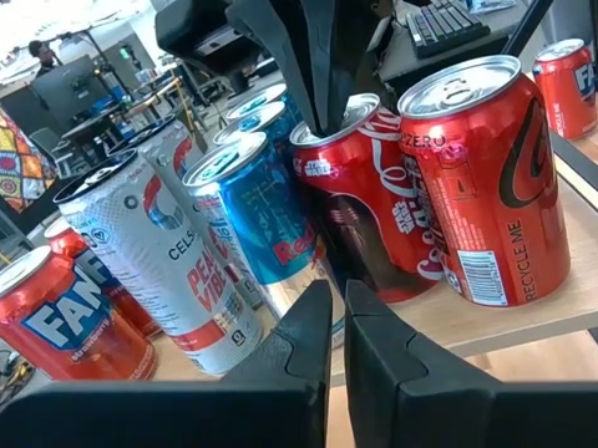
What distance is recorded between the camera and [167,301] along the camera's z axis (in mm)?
242

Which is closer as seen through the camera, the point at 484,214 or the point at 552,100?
the point at 484,214

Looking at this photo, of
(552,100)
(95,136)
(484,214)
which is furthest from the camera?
(95,136)

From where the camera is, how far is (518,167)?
0.565 feet

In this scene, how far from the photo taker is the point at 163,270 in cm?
23.4

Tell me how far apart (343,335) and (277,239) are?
0.12m

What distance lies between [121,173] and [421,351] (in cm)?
19.7

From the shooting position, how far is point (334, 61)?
19.3 centimetres

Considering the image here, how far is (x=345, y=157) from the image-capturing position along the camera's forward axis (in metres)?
0.20

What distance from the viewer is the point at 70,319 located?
0.867ft

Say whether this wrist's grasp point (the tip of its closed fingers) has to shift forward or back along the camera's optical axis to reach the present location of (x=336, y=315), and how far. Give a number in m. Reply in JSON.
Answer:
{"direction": "back", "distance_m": 0.022}

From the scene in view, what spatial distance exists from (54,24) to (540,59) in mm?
5857

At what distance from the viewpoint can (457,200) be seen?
183 mm

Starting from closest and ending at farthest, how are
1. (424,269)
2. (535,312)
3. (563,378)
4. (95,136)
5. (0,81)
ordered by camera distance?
(535,312)
(424,269)
(563,378)
(95,136)
(0,81)

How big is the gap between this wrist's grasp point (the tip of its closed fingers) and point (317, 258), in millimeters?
116

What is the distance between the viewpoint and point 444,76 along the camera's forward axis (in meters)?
0.20

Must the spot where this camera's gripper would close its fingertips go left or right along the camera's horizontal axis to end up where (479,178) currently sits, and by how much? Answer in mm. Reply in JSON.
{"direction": "right", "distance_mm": 68}

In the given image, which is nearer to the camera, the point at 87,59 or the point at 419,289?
the point at 419,289

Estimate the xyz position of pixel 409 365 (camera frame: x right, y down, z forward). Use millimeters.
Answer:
(17, 22, 62)

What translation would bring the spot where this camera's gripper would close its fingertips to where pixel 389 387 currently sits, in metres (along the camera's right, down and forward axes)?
(0.005, 0.005, -0.049)

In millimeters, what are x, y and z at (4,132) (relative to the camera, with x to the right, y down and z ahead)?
(-3620, -1126, 4884)

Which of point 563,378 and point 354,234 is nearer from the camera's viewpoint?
point 354,234

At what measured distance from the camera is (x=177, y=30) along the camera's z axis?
235 millimetres

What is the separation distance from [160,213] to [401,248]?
0.452 feet

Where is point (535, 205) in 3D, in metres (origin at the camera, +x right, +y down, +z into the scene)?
(0.107, -0.008, 0.182)

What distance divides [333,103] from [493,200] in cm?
8.7

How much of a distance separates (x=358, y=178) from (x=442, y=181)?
0.04m
